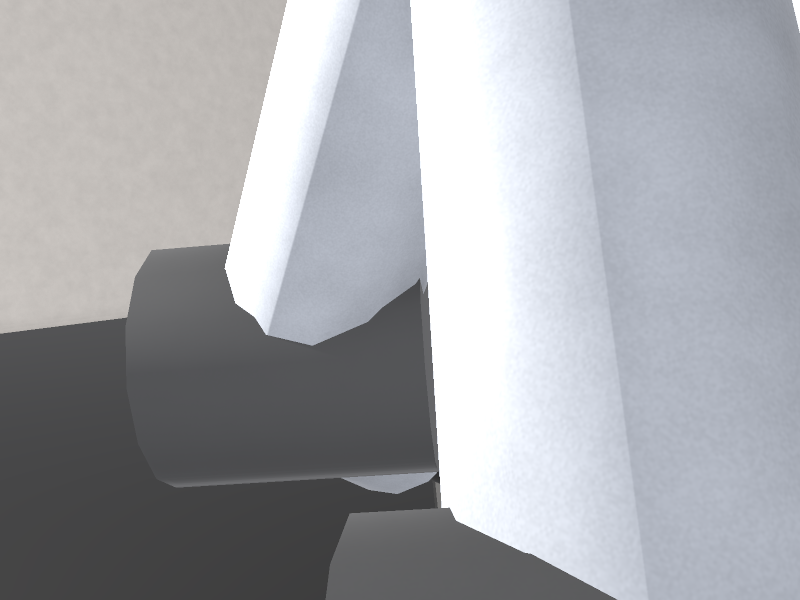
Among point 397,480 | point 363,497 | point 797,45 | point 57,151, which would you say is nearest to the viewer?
point 797,45

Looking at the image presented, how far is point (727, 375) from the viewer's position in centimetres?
11.3

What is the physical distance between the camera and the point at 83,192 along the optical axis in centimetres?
362.9

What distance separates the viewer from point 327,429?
291 mm

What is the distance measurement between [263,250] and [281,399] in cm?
5.2

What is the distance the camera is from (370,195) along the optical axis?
25.9cm

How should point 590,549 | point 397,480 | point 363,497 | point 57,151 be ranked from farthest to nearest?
point 57,151 → point 363,497 → point 397,480 → point 590,549

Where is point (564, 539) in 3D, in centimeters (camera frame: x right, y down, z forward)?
(2.2, 3.2, 11.4)

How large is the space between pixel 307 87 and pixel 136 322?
0.105 metres

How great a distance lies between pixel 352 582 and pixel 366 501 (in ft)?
2.239

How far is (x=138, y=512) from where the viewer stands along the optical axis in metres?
0.805

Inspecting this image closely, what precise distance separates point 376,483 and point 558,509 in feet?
0.805

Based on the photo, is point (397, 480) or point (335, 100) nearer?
point (335, 100)

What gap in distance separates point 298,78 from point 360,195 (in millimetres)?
39

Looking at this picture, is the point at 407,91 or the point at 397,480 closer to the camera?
the point at 407,91

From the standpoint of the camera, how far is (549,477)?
117 mm

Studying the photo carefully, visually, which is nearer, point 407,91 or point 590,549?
point 590,549

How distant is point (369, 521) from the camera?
0.135 m

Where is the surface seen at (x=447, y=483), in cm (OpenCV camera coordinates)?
(0.8, 3.1, 14.1)

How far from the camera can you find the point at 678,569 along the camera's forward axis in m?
0.107

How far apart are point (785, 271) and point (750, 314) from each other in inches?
0.40

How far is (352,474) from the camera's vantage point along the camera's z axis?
0.320 m

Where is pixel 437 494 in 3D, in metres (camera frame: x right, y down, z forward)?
(0.018, 0.095, 0.412)
